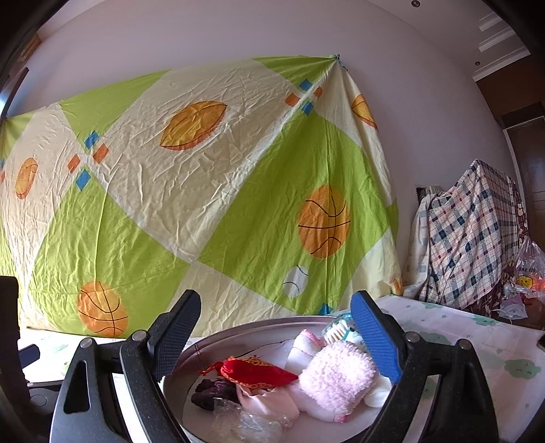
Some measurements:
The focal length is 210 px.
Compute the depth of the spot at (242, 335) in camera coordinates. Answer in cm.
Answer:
Looks like 31.4 cm.
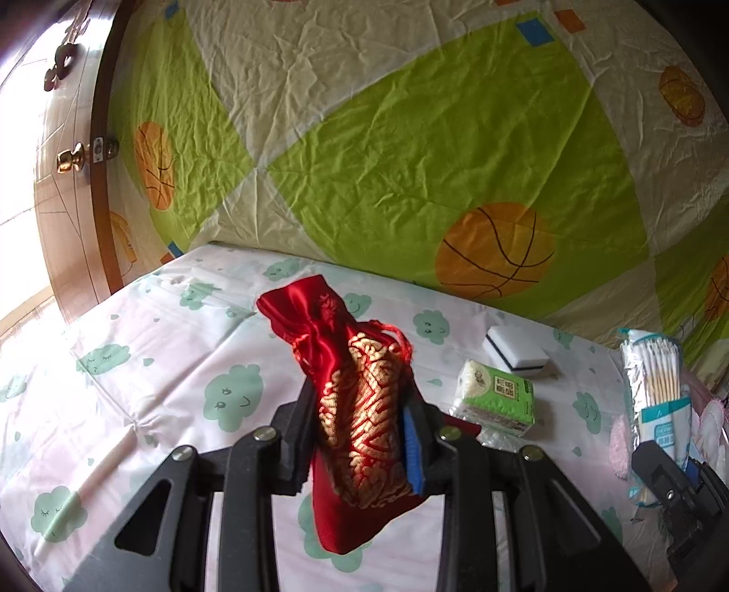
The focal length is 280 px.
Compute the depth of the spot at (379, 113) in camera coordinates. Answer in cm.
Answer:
Looks like 24.7 cm.
